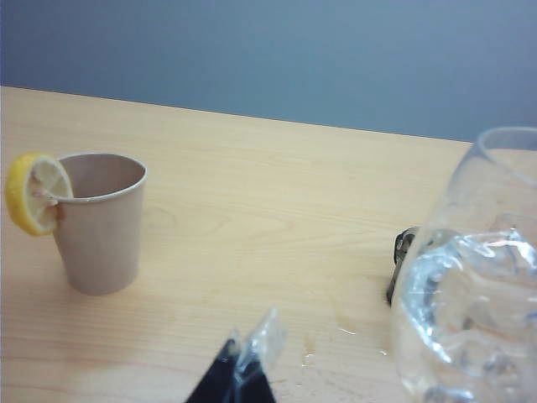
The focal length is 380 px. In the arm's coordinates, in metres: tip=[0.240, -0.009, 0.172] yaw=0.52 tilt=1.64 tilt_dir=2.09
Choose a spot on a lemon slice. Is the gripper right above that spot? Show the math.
Lemon slice: pixel (27, 196)
Where the gripper would land: below the image
Gap right in the image ≈ -0.137 m
Gap up in the image ≈ 0.136 m
Image right, in the arm's axes = (cos(yaw), sin(yaw)) = (cos(0.52), sin(0.52)) = (0.868, 0.497)
Image up, in the arm's axes = (-sin(yaw), cos(yaw)) = (-0.497, 0.868)
Move = gap right × image right + gap up × image up = -0.137 × (0.868, 0.497) + 0.136 × (-0.497, 0.868) = (-0.187, 0.050) m
Goal = tip + move = (0.240, -0.009) + (-0.187, 0.050) = (0.053, 0.041) m
Distance to move = √((-0.187)² + 0.050²) = 0.194 m
Lined up (within 0.02 m)? 0.194 ≥ 0.02, so no
